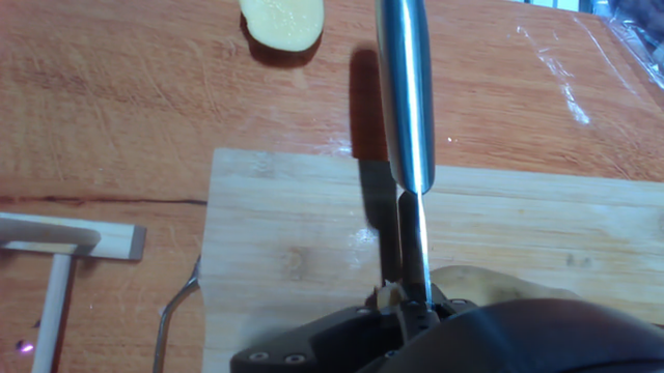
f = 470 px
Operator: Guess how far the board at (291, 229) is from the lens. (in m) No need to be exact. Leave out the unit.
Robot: 0.27
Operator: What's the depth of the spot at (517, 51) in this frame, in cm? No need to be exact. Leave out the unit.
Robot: 32
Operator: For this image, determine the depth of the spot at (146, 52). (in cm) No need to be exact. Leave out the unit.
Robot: 30
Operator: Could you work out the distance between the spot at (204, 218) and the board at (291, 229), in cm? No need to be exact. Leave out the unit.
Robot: 6
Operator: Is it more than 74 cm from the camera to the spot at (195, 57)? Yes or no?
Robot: no
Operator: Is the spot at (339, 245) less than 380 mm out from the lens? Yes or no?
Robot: yes
